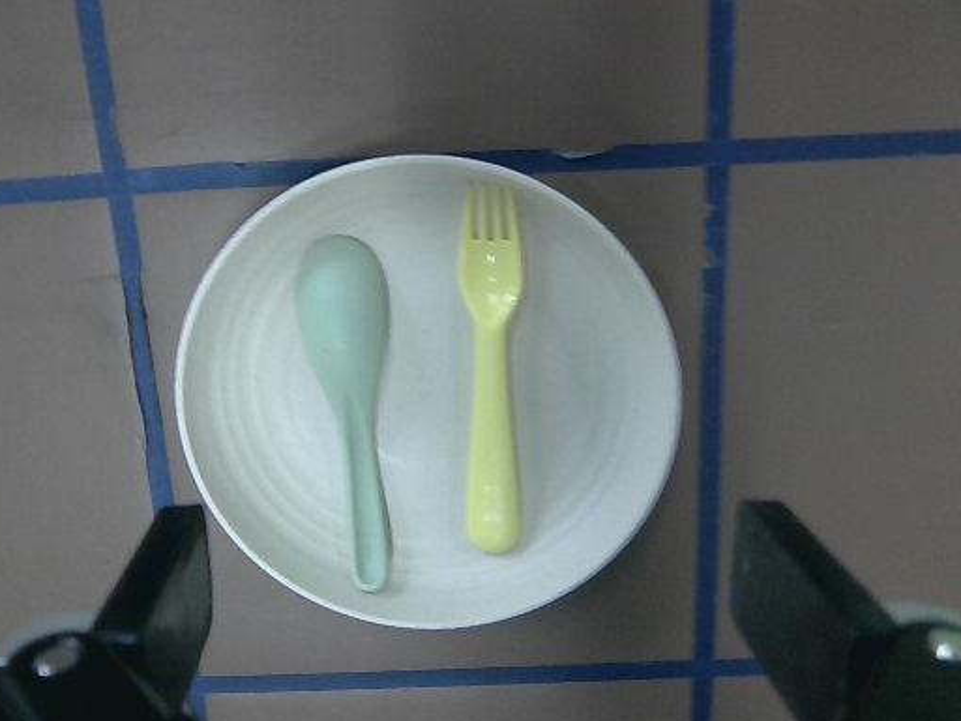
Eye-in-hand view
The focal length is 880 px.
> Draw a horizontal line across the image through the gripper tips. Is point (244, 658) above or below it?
below
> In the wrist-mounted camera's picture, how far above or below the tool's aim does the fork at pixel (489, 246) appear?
23 mm up
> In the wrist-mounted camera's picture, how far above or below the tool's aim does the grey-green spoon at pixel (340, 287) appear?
7 mm up
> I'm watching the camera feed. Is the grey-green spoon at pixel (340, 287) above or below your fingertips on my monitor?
above
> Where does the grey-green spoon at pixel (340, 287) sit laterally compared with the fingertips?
42 mm to the left
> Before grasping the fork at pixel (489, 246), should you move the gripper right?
yes
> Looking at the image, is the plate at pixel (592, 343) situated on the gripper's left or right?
right
